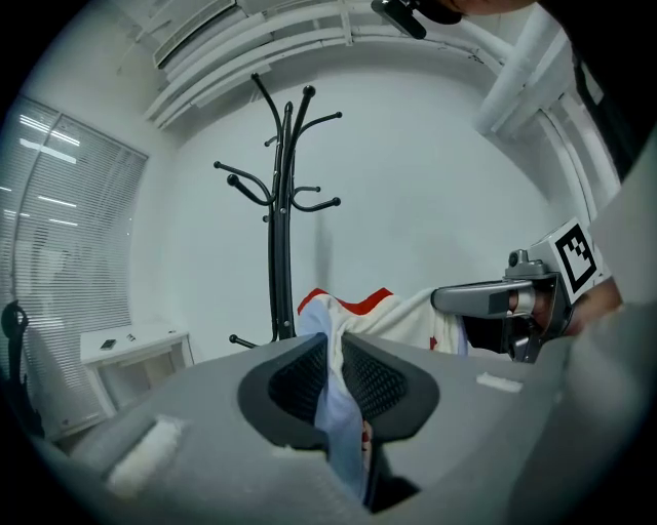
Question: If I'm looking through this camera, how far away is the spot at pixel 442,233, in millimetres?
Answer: about 628 mm

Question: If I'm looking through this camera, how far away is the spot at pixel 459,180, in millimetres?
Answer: about 618 mm

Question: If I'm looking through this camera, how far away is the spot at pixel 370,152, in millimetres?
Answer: about 709 mm

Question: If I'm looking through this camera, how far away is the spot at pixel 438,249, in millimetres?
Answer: about 629 mm

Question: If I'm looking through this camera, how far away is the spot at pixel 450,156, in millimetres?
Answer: about 629 mm

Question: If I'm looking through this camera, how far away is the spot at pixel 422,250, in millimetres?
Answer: about 643 mm

